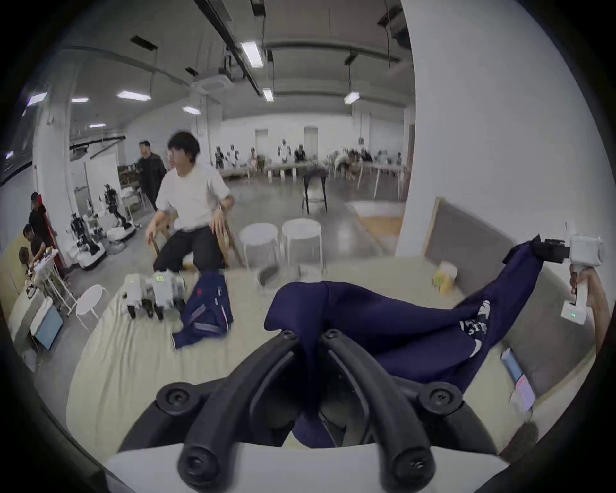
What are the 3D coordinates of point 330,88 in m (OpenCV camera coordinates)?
(0.864, -6.067, 5.200)

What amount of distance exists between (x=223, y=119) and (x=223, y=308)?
773.3cm

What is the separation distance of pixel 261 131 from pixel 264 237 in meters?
6.49

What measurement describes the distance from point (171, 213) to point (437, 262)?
1.82m

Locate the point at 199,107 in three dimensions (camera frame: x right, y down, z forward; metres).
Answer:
(-4.315, -5.532, 4.936)

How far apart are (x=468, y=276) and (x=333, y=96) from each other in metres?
7.56

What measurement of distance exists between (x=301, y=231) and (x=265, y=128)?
6467mm

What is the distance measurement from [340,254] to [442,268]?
4.302ft

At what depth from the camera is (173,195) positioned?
1.01 meters

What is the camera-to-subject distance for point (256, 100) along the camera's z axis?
5.30m

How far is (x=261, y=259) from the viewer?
1.29 metres

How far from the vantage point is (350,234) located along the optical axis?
2.43 metres

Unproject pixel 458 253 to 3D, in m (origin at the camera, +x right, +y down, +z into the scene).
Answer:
(0.761, 0.031, 0.718)

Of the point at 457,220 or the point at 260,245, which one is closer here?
the point at 457,220

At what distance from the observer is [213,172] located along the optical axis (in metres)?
1.07

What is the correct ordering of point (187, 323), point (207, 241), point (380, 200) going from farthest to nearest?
point (380, 200) → point (207, 241) → point (187, 323)

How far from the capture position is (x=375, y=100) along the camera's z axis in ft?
17.74

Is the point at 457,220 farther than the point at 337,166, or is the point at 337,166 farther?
the point at 337,166

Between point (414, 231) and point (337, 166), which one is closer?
point (414, 231)

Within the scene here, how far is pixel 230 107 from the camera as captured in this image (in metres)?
5.28

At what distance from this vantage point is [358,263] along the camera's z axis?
950 millimetres

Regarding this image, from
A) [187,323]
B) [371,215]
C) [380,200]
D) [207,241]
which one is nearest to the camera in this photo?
[187,323]

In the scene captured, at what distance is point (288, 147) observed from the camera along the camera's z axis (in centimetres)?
625.3
